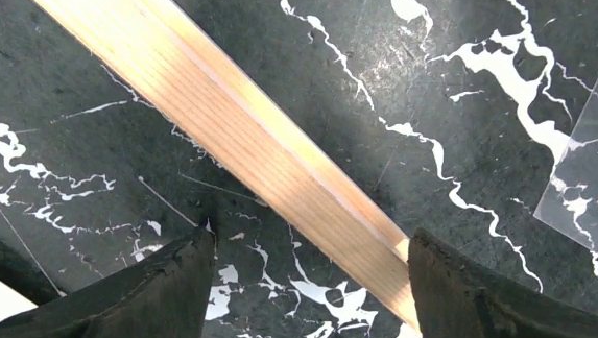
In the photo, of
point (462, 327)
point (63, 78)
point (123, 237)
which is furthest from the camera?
point (123, 237)

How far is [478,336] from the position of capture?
0.082 meters

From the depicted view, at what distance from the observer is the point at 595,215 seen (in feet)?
0.577

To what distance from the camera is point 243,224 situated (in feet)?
0.497

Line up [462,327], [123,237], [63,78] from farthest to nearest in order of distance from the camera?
1. [123,237]
2. [63,78]
3. [462,327]

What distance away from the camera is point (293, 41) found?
13.1cm

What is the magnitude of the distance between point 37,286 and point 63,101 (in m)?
0.063

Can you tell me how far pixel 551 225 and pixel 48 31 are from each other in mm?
184

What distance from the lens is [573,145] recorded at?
6.35 inches

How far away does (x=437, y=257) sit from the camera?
0.112 metres

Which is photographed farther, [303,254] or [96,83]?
[303,254]

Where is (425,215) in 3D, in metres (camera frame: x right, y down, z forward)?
(0.046, 0.017, 0.162)

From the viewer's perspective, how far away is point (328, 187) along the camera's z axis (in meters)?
0.134

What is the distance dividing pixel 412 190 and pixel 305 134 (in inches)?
1.76

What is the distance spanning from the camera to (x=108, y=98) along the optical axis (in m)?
0.129

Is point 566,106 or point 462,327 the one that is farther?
point 566,106

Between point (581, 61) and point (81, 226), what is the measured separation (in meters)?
0.172

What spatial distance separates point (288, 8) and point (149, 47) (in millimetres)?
41

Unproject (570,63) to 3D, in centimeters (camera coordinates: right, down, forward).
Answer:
(9.1, -3.6, 14.9)

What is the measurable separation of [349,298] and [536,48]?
0.359 ft

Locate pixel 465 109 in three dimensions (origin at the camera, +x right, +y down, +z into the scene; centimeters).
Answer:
(5.6, -2.0, 14.9)

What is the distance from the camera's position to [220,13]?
0.412 ft

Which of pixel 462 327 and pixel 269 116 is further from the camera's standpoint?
pixel 269 116
